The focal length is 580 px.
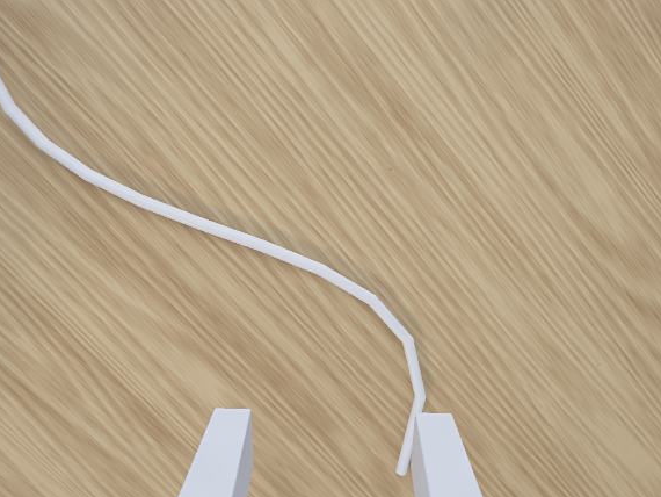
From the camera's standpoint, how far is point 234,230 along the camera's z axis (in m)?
0.182

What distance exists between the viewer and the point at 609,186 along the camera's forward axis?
18.5 centimetres

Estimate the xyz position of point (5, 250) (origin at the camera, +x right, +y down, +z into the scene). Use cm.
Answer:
(-10.3, 0.1, 18.3)

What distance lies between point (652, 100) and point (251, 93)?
4.87 inches

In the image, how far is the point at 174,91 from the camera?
0.173 meters

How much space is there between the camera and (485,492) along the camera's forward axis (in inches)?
8.32

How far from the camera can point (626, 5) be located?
0.563 ft

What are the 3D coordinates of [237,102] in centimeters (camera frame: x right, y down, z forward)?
(-2.8, -4.4, 17.4)

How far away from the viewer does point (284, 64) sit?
172 millimetres

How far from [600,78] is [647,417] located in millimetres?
119

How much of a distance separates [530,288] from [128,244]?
13.2cm

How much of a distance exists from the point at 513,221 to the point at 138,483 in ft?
0.516

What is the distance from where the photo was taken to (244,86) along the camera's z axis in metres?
0.173

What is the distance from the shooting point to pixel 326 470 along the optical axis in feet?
0.678

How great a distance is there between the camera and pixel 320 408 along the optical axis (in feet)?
0.658

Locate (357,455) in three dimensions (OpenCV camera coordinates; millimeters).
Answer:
(10, 73, 206)

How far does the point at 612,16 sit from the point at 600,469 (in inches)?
6.08
